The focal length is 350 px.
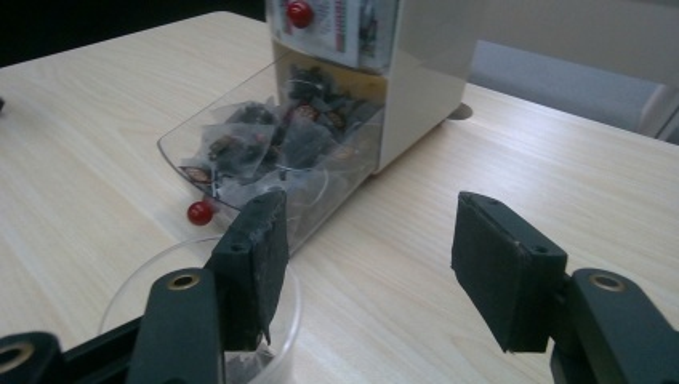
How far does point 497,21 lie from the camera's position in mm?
1378

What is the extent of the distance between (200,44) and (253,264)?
1.952ft

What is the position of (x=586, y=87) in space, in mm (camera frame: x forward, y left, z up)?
(1542, -1108, 468)

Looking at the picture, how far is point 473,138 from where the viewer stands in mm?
371

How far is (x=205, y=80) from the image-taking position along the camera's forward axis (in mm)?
466

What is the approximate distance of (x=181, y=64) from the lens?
1.650ft

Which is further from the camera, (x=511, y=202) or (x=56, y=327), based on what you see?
(x=511, y=202)

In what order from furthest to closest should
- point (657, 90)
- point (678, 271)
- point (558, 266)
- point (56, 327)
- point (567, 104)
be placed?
point (567, 104) > point (657, 90) > point (678, 271) > point (56, 327) > point (558, 266)

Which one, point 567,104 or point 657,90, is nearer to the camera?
point 657,90

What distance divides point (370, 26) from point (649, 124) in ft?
5.41

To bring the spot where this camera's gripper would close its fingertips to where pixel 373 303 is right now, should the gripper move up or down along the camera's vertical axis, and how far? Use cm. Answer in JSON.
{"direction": "down", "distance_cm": 6.7}

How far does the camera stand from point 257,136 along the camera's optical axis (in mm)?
266

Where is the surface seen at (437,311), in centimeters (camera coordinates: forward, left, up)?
(22.6, -6.4, -7.8)

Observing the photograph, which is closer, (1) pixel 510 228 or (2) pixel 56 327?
(1) pixel 510 228

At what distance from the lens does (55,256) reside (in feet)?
0.83

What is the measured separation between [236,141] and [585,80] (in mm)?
1803

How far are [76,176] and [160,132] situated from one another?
0.298ft

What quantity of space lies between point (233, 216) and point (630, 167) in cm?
37.5

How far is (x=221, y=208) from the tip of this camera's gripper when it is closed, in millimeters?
153

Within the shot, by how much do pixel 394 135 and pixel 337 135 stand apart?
0.158ft

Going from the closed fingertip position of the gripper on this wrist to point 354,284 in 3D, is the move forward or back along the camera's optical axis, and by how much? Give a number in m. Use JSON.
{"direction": "forward", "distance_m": 0.128}

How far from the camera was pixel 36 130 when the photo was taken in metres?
0.38

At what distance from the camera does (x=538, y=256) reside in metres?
0.07

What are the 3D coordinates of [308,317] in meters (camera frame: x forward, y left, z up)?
(0.222, 0.019, -0.080)

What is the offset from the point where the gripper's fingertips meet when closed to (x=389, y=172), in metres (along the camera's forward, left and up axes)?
(0.216, -0.039, 0.025)

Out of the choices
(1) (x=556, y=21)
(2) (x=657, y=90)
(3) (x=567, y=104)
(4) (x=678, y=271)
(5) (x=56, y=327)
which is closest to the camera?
(5) (x=56, y=327)

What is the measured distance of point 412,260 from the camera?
255 millimetres
